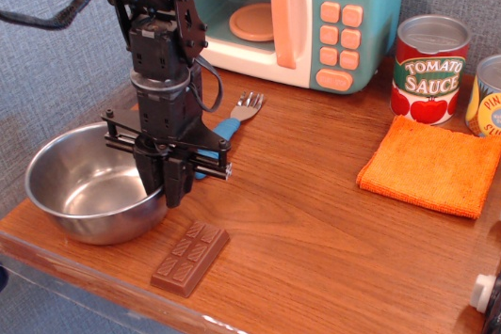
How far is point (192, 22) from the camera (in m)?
0.372
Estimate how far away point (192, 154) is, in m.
0.432
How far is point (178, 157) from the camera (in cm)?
42.2
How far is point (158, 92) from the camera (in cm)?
38.1
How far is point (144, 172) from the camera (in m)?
0.438
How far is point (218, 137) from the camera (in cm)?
42.0
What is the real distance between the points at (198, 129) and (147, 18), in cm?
8.5
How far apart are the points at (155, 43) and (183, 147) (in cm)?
8.4
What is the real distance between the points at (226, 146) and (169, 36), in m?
0.087
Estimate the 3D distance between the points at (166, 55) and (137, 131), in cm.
7.3
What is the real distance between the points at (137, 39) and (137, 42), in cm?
0.3
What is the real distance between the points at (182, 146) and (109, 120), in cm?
5.7
